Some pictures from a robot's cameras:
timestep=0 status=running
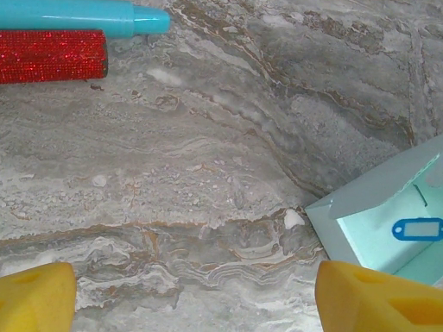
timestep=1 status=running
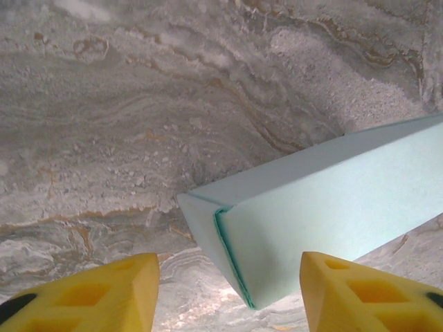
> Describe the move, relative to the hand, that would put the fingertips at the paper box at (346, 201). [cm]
4.6 right, then 1.3 up, then 2.2 forward
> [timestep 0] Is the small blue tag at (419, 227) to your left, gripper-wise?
No.
